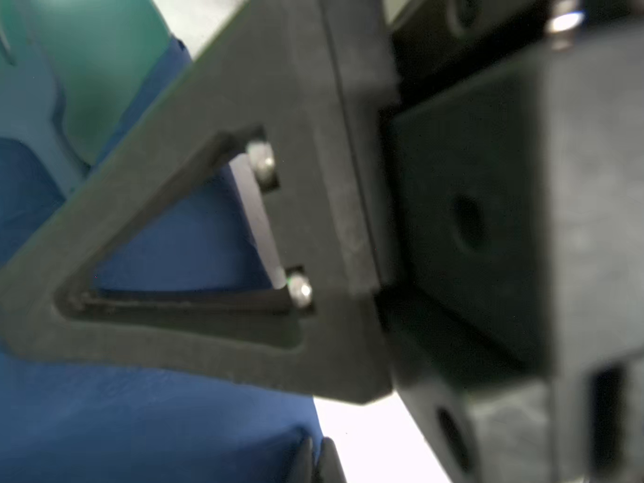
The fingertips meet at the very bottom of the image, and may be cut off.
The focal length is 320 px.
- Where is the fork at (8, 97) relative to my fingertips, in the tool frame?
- 0.075 m left, 0.090 m up and 0.027 m forward
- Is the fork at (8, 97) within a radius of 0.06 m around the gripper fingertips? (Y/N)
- N
